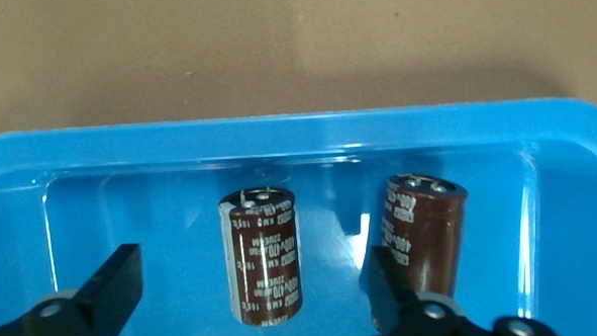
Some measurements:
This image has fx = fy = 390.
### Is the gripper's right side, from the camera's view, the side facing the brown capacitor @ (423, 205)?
yes

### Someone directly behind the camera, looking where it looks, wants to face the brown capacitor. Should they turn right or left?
right

